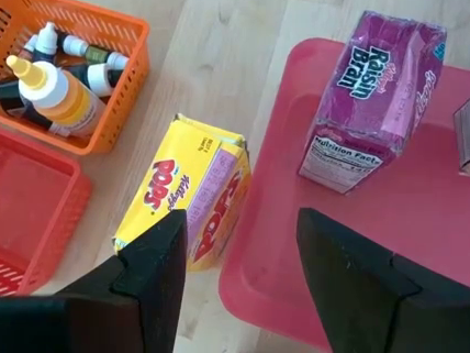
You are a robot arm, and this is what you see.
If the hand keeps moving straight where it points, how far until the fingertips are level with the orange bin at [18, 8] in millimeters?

247 mm from the fingertips.

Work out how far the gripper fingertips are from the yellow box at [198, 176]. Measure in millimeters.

Estimated at 57 mm.

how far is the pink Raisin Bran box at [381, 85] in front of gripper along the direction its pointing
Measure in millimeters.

It's 74 mm.

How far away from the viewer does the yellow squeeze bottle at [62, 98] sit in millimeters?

Estimated at 231 mm.

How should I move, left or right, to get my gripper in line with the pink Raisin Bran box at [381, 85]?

Right, I think.

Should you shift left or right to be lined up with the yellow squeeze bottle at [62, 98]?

It's left for the yellow squeeze bottle at [62, 98].

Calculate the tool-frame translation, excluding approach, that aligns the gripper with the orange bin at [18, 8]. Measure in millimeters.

It's 181 mm to the left and 74 mm up.

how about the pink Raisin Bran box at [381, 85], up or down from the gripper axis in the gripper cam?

Needs to go up.

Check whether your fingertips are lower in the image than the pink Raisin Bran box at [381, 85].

Yes.

